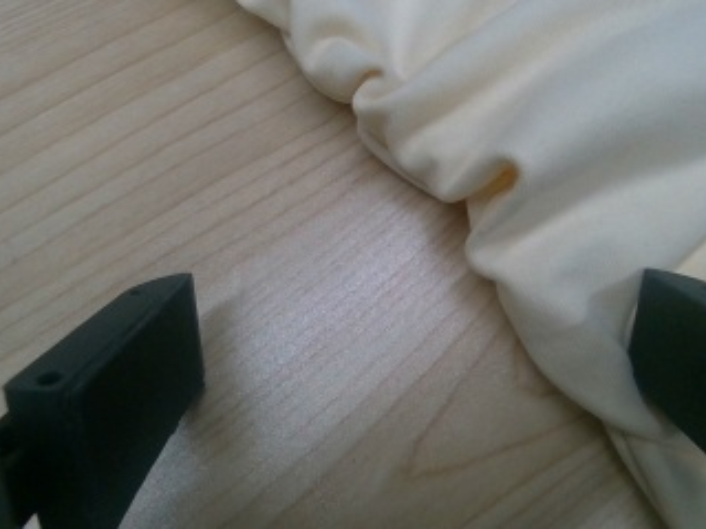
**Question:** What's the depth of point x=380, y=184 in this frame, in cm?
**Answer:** 11.5 cm

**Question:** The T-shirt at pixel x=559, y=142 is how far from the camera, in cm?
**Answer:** 8.5 cm

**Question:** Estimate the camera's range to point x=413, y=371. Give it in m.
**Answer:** 0.101 m

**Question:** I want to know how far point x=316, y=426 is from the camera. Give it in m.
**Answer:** 0.097 m

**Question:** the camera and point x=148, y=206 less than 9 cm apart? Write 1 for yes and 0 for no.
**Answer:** 0

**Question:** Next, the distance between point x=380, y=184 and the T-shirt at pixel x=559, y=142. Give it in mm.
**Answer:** 43 mm

